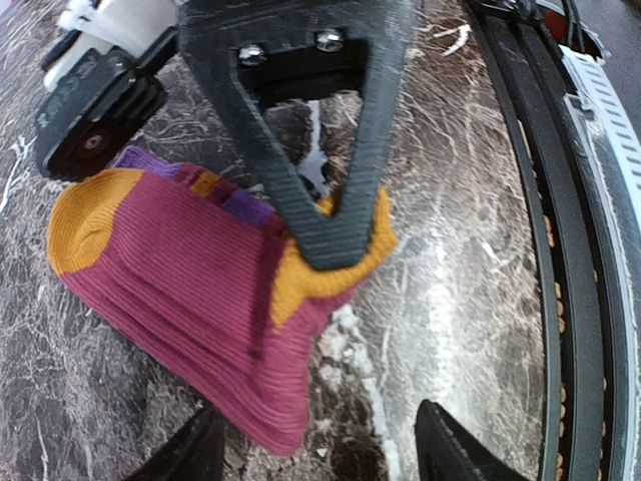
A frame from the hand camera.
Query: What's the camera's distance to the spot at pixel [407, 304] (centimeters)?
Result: About 13.9cm
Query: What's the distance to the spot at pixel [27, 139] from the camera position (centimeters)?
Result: About 19.3cm
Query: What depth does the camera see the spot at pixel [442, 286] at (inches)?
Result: About 5.6in
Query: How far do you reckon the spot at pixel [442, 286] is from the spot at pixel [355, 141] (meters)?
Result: About 0.083m
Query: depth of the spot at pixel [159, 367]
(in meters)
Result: About 0.132m
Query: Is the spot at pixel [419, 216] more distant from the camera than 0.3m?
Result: No
